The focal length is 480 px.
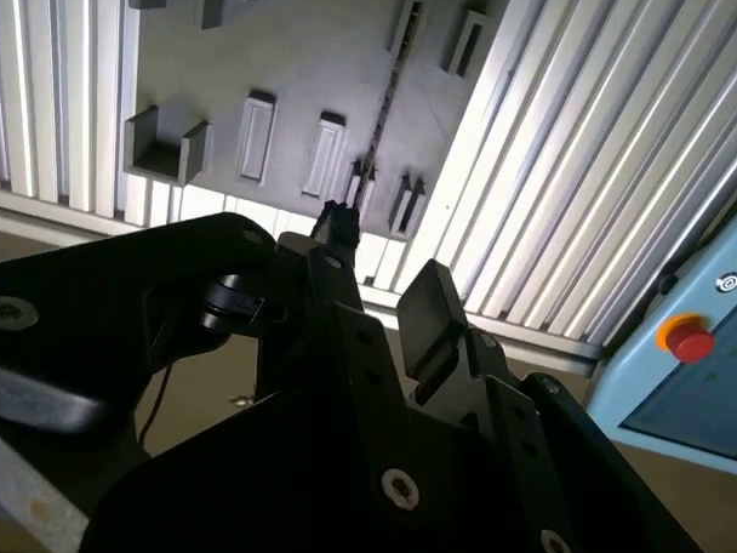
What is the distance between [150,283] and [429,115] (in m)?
0.267

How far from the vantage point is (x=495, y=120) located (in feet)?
1.059

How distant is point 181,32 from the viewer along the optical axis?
0.287 metres

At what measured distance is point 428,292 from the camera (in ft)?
0.455

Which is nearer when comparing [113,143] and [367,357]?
[367,357]

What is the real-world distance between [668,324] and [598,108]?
0.559 ft

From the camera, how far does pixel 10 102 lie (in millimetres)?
314

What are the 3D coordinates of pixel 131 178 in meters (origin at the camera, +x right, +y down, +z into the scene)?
(-0.170, -0.070, 0.342)

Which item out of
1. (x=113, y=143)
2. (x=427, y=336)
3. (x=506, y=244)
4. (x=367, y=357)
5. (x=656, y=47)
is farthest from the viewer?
(x=506, y=244)

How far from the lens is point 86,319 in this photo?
70 mm

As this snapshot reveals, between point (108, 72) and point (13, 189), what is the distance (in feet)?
0.396

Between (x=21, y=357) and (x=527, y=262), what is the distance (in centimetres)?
36.5

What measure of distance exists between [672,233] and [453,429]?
36.1cm

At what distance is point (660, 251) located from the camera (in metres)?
0.375

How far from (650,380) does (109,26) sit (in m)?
0.467

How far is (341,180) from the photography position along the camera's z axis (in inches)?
13.09

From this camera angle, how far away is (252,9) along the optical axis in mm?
280

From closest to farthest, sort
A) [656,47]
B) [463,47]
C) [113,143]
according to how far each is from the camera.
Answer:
1. [463,47]
2. [656,47]
3. [113,143]

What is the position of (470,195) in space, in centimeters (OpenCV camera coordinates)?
(7.5, -5.9, 35.1)

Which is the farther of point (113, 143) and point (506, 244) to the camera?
point (506, 244)

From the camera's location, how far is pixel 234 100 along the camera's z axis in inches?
12.09

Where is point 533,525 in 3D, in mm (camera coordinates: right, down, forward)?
(23, 34, 65)
